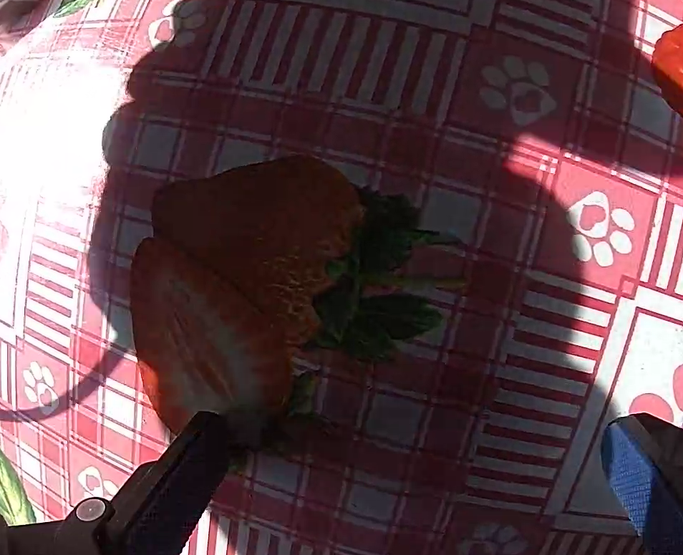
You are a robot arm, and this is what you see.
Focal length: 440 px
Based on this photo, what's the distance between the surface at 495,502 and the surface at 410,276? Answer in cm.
9.1 cm
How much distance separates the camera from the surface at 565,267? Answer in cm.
13.5 cm
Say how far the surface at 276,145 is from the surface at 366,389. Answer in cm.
9.0 cm
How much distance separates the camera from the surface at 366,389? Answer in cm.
14.8 cm
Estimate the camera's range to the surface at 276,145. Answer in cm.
14.9 cm
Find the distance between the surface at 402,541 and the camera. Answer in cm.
14.9 cm
